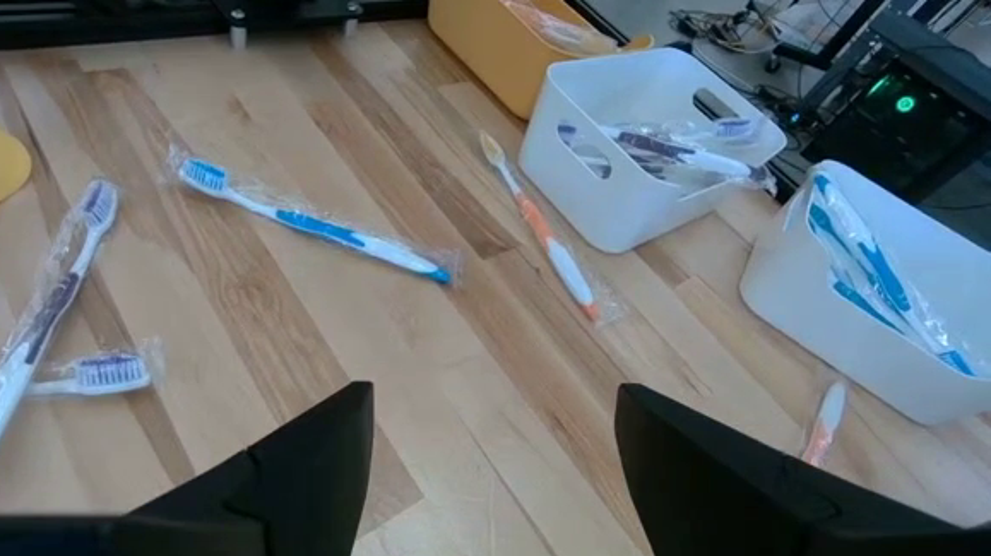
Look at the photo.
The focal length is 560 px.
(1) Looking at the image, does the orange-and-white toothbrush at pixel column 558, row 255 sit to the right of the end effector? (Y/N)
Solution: Y
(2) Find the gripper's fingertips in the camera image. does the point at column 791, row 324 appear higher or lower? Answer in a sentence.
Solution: The point at column 791, row 324 is higher in the camera image.
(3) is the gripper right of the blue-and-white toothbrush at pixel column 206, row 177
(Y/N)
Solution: Y
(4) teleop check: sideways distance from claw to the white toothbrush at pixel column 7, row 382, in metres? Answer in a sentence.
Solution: Centering the tool tip on the white toothbrush at pixel column 7, row 382 calls for a sideways translation of 0.203 metres left.
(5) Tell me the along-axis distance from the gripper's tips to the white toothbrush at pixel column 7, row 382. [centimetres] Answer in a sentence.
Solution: Along where the gripper points, the separation between its tips and the white toothbrush at pixel column 7, row 382 is 12.1 centimetres.
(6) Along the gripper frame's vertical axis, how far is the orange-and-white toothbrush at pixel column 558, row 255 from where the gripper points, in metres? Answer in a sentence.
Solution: The gripper's vertical error to the orange-and-white toothbrush at pixel column 558, row 255, expressed in its own frame, is 0.050 metres down.
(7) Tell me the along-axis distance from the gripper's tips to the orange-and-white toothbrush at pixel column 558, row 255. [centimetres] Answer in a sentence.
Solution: For the fingertips to be even with the orange-and-white toothbrush at pixel column 558, row 255, the arm must advance 30.0 centimetres.
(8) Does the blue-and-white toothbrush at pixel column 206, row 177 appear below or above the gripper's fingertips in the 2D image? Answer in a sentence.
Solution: The blue-and-white toothbrush at pixel column 206, row 177 appears above the gripper's fingertips in the 2D image.
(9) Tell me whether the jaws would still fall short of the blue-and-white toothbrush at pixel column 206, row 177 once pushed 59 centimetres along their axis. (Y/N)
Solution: N
